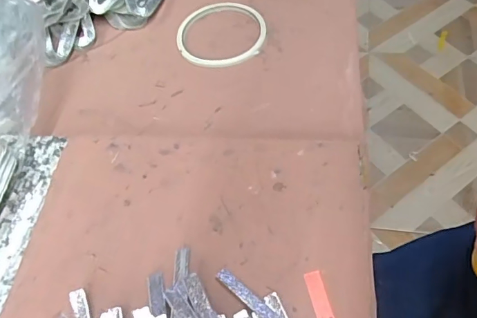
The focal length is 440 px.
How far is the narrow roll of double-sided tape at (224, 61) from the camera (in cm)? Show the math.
Edge pixels: (176, 34), (266, 34)
Actual span ≈ 9.2 cm
Apparent span = 266 - 176 = 90 px
Depth = focal length × actual span / apparent span = 440 × 9.2 / 90 = 45.0 cm
